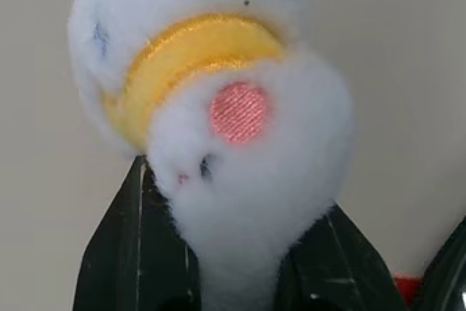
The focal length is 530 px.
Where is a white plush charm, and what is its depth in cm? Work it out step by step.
Location: (199, 72)
Endpoints: (153, 168), (347, 90)
Apparent span = √((347 - 153)² + (168 - 90)²) = 209 px
Physical span ≈ 2.7 cm
Distance from the camera = focal length · physical span / apparent span = 530 · 2.7 / 209 = 6.8 cm
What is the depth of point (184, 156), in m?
0.066
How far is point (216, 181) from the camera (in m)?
0.063
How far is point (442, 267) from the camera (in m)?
0.133
